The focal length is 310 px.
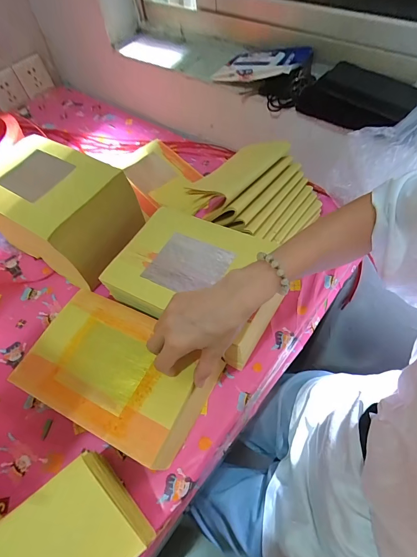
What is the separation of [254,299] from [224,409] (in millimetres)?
190

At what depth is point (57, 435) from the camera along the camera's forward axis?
0.43m

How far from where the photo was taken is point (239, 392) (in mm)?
428

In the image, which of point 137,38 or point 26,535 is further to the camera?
point 137,38

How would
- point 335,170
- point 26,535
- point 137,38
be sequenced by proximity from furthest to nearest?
point 137,38
point 335,170
point 26,535

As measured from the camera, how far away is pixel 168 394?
0.38 metres

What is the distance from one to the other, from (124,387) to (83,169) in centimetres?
35.7

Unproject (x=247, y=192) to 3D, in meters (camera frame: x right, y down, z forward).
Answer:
(0.060, -0.128, 0.487)

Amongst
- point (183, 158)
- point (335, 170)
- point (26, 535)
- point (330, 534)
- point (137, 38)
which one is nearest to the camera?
point (26, 535)

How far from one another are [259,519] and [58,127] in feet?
3.36

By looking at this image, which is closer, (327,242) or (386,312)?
(327,242)

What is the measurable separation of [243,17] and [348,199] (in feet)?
1.49

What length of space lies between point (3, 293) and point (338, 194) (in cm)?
63.5

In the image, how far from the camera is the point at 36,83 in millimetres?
997

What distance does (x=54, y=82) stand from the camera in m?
1.03

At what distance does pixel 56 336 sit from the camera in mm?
440

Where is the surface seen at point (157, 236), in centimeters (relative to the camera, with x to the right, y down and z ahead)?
(-7.5, -6.1, 47.6)

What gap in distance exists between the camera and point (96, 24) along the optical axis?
2.691 ft

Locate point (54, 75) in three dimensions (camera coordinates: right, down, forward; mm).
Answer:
(-465, -610, 1023)

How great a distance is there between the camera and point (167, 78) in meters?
0.75

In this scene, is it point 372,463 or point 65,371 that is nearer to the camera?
point 372,463

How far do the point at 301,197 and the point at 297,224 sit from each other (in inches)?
1.79

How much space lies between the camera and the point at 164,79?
75.5cm
